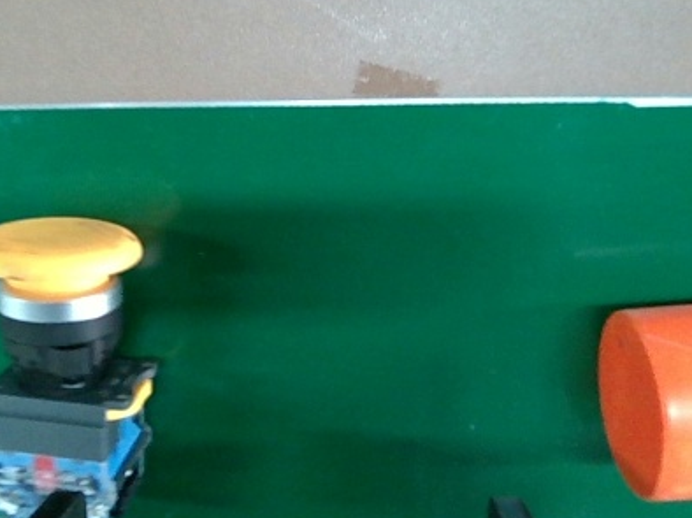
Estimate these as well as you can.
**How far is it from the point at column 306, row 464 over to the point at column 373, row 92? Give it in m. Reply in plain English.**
The real-world distance between the point at column 306, row 464 and the point at column 373, row 92 is approximately 0.128m.

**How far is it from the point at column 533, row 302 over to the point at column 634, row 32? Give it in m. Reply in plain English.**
The real-world distance between the point at column 533, row 302 and the point at column 634, row 32 is approximately 0.114m.

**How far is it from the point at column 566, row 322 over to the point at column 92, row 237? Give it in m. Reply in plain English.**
The real-world distance between the point at column 566, row 322 and the point at column 92, row 237 is approximately 0.124m.

